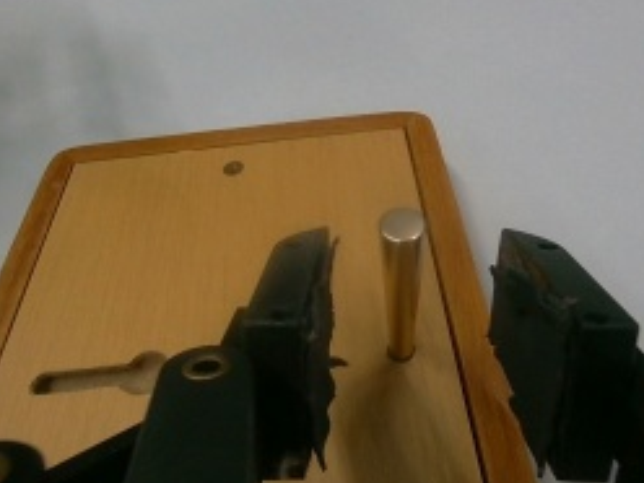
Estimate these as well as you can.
If you measured from the camera, how much farther would pixel <497, 32> be than the short brass pin at pixel <401, 284>? (in inches)
5.8
depth of pixel <507, 144>
(in inches)
7.7
Find the depth of pixel <595, 421>. (in inches)
2.7
i need the depth for pixel <61, 209>
(in inches)
6.5
Pixel <164, 224> is how far from the camera? (in inches)
6.1
I need to know which is nearer the camera, pixel <242, 99> or pixel <401, 414>.
pixel <401, 414>
how far the short brass pin at pixel <401, 284> from pixel <242, 99>
(in inches)
5.9
